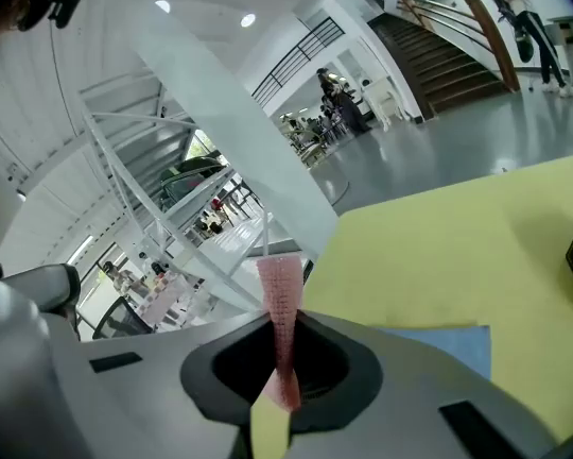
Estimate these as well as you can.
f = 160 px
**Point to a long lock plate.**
no long lock plate in this image

**Distance of the spot at pixel 143,180 from the lens (feet)? A rough figure will do.**
3 feet

**Give the pixel coordinates of any cloth.**
279,305

**Need the closer of the spot at pixel 257,252 and the spot at pixel 255,91 to the camera.**
the spot at pixel 257,252

